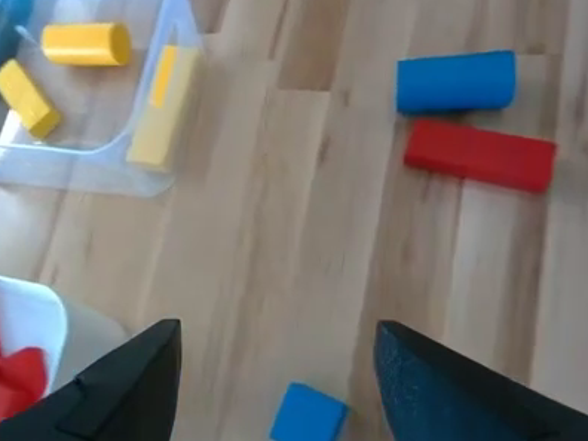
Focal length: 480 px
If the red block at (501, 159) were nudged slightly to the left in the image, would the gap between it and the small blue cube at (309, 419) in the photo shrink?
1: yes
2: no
1: yes

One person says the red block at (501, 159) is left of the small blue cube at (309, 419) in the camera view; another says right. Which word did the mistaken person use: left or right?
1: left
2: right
1: left

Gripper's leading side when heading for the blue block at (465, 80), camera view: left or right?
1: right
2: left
1: right

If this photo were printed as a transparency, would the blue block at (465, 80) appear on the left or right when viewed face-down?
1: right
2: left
2: left

